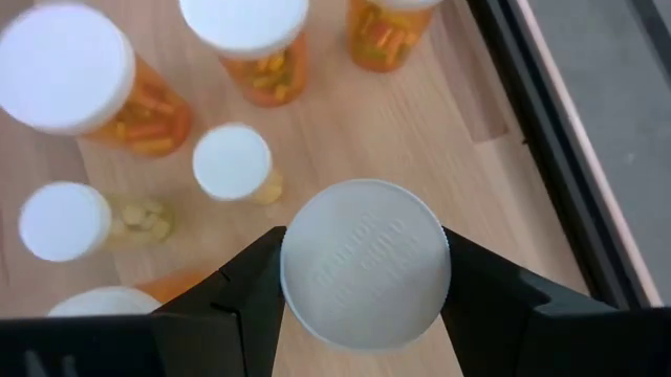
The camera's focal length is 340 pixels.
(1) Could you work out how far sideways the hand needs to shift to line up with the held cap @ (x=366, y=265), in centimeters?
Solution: left: 0.3 cm
